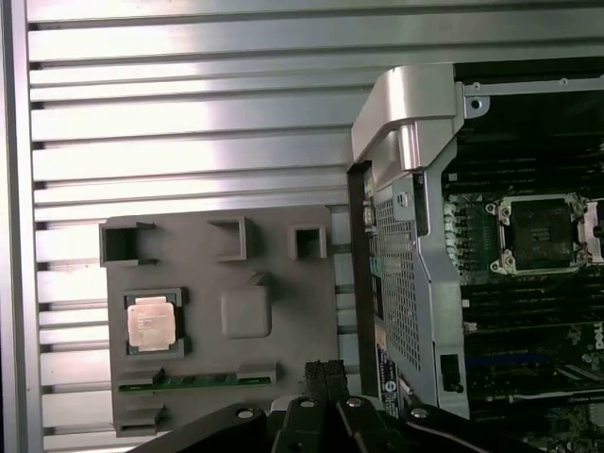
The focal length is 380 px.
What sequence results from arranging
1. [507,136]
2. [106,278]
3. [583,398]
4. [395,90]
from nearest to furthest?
[395,90] < [583,398] < [507,136] < [106,278]

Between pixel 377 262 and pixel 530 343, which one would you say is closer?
pixel 377 262

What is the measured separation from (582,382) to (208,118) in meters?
0.395

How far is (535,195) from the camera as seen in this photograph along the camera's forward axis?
13.91 inches

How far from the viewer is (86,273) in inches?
14.32

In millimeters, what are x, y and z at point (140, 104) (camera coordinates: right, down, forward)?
(-159, -125, 370)

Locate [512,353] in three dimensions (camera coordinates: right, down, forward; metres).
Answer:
(0.200, 0.116, 0.350)

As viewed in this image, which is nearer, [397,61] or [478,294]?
[478,294]

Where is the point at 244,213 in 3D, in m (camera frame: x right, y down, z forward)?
(-0.054, -0.016, 0.365)

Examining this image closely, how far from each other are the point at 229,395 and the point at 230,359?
0.112ft

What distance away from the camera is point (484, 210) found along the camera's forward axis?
35.3cm

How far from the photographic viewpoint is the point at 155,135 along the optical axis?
1.211 feet

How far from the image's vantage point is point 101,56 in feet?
1.214

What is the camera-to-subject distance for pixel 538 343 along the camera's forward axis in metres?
0.351

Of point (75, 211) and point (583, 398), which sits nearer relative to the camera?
point (583, 398)

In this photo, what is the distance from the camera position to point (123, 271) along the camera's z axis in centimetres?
35.8

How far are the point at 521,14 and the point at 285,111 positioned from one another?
0.263 meters

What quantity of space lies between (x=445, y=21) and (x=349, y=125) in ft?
0.486

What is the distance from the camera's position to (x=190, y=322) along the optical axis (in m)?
0.358

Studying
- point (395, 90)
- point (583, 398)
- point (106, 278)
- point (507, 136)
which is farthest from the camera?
point (106, 278)

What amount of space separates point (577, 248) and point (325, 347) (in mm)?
258

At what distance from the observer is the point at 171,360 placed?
356mm

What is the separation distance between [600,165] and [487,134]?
11.8 centimetres
